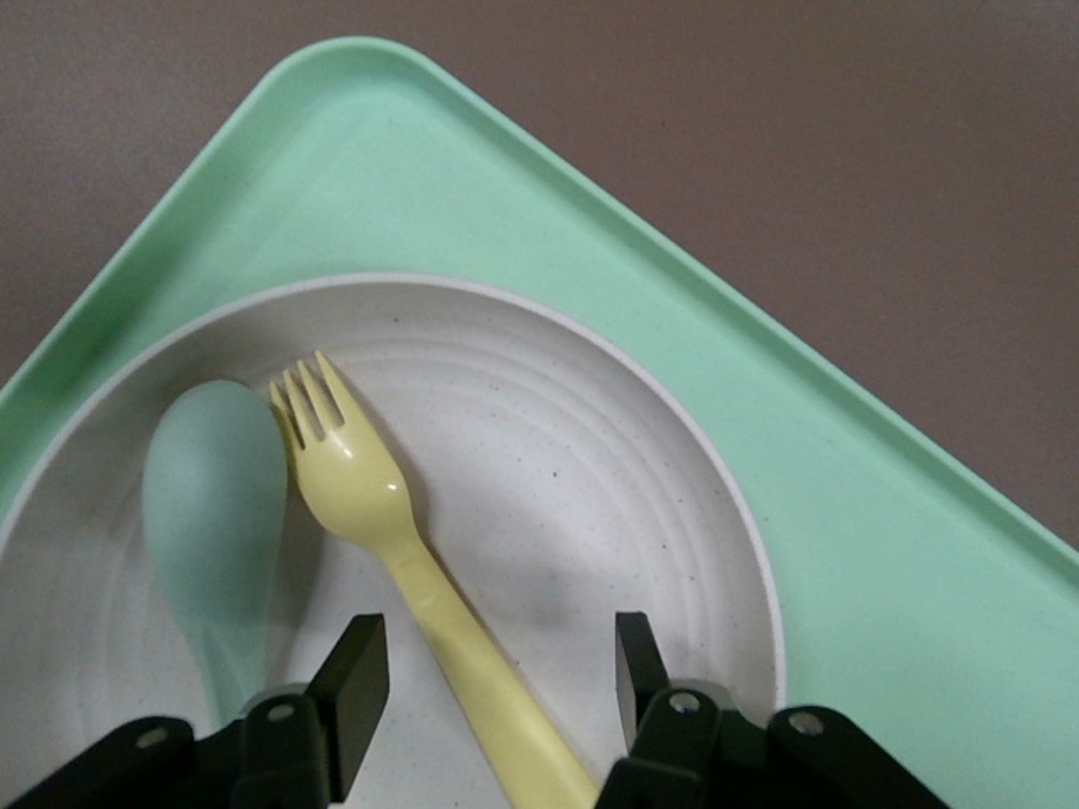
Does a leftward nudge carry the spoon at [214, 476] toward the centre or away from the centre of the image?

Away from the centre

If you covered the half of the photo that does show the fork at [346, 472], which half would stay visible, left or right?

Right

